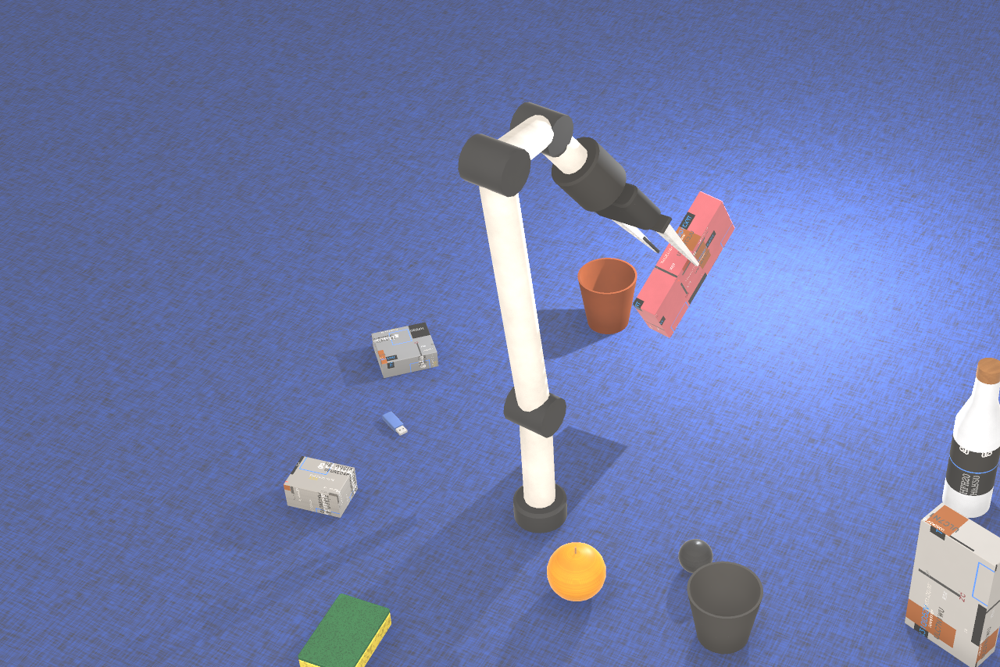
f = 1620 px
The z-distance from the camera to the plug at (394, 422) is 2.25 m.
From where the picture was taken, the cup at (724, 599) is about 1.95 m away.
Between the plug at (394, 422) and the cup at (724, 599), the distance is 0.55 m.
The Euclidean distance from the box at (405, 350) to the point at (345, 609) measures 0.49 m.
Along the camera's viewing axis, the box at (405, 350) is 2.34 m out.
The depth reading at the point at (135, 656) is 1.96 m.
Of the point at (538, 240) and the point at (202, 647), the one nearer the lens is the point at (202, 647).
